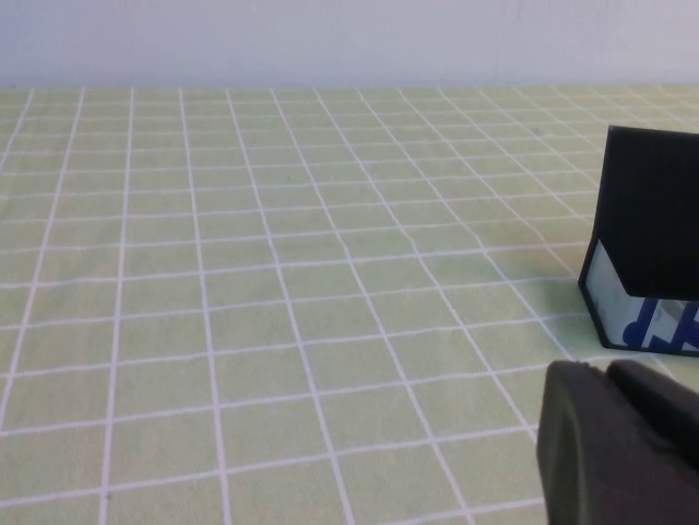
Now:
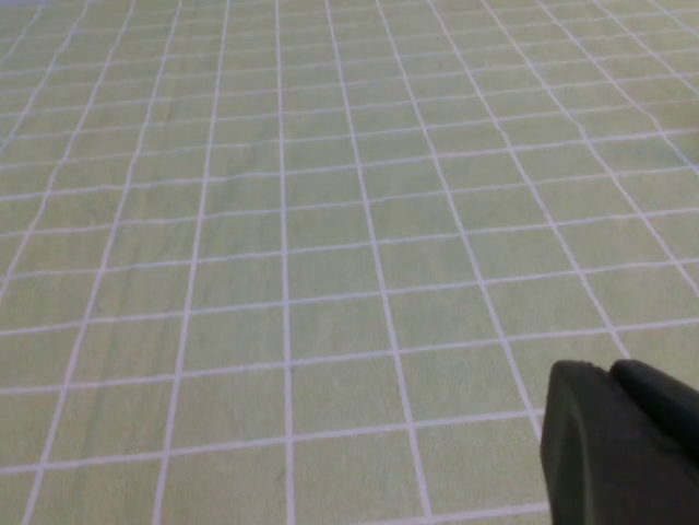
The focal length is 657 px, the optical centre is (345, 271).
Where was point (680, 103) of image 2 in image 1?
[500, 223]
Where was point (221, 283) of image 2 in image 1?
[38, 400]
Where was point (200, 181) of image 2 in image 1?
[28, 286]
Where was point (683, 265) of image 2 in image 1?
[498, 375]
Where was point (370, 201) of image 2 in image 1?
[210, 310]
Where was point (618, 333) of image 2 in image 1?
[439, 444]
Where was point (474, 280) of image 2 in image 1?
[308, 392]
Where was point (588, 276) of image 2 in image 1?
[413, 387]
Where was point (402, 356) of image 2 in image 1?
[229, 476]
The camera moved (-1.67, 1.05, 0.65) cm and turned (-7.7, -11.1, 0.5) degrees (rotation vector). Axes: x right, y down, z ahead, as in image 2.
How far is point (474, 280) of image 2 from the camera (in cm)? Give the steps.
In image 1: (308, 392)
Lens distortion: small
With the camera's turn undone = (308, 392) rotated by (7.7, 11.1, -0.5) degrees = (436, 302)
Parallax in x = 436 - 474 = -38 px
Pixels from centre = 436 - 345 = 91 px
Depth = (focal length × move right - pixels from centre × move ahead) / parallax = (657 × (-1.67) - 91 × 0.65) / (-38) = (-1097.19 - 59.15) / (-38) = -1156.34 / (-38) = 30.4 cm
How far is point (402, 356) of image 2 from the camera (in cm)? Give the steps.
In image 1: (229, 476)
Lens distortion: small
With the camera's turn undone = (229, 476) rotated by (7.7, 11.1, -0.5) degrees = (361, 380)
Parallax in x = 361 - 402 = -41 px
Pixels from centre = 361 - 345 = 16 px
Depth = (focal length × move right - pixels from centre × move ahead) / parallax = (657 × (-1.67) - 16 × 0.65) / (-41) = (-1097.19 - 10.4) / (-41) = -1107.59 / (-41) = 27.0 cm
